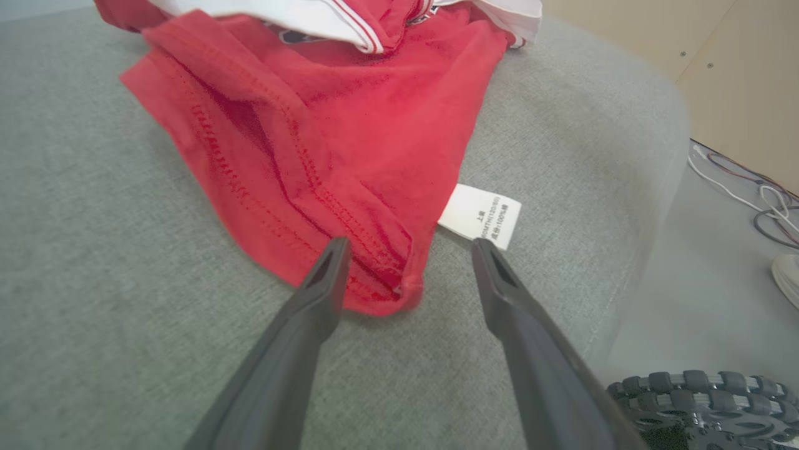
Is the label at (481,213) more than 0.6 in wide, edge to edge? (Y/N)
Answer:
Y
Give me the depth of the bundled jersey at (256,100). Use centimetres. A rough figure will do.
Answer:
11
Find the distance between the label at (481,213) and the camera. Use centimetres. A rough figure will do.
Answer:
13
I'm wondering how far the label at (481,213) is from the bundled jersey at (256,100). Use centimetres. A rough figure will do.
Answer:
10
